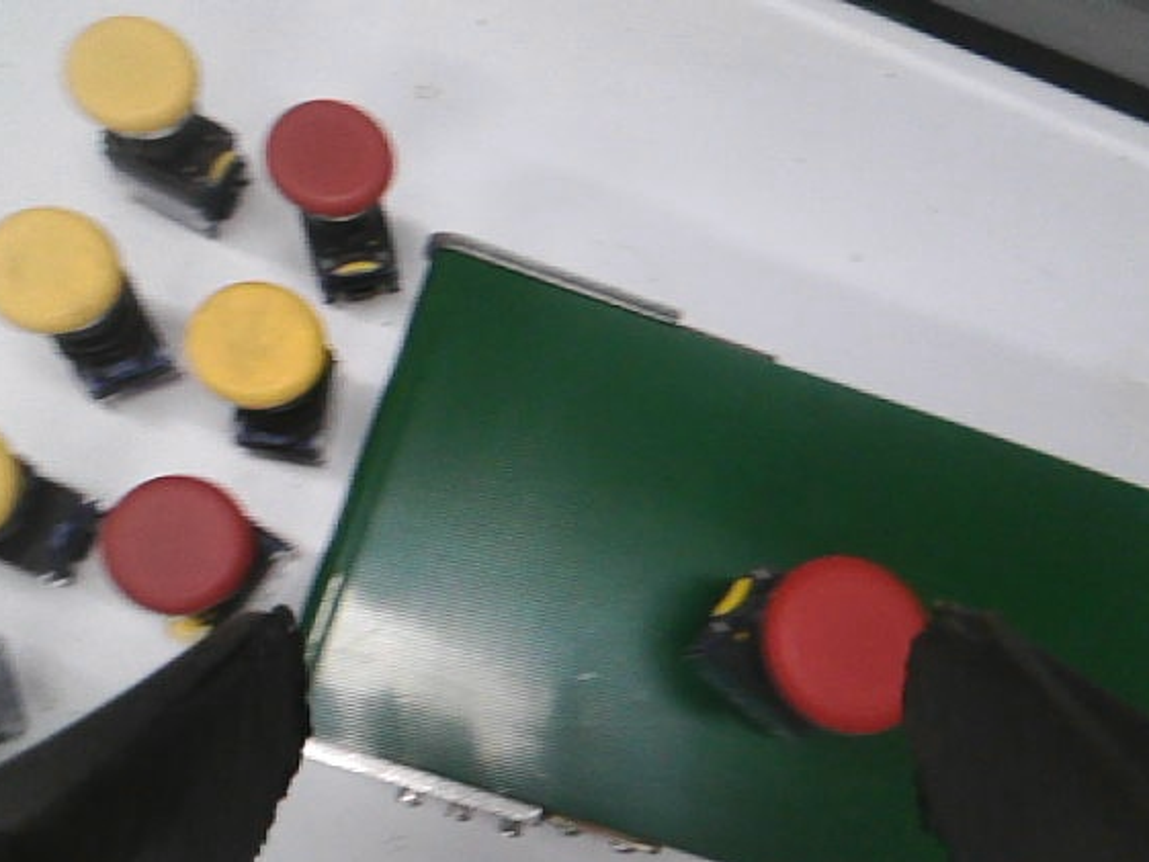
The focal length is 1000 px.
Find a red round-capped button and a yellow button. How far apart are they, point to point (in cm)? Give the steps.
Red round-capped button: at (844, 623), depth ~ 22.8 cm
Yellow button: at (130, 70), depth ~ 29.6 cm
Difference in the image plane ~ 24.5 cm
Depth difference = 29.6 - 22.8 = 6.8 cm
Distance = sqrt(difference in the image plane**2 + depth difference**2) = sqrt(24.5**2 + 6.8**2) = 25.4 cm
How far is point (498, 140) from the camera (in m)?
0.392
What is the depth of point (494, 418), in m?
0.294
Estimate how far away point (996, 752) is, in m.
0.096
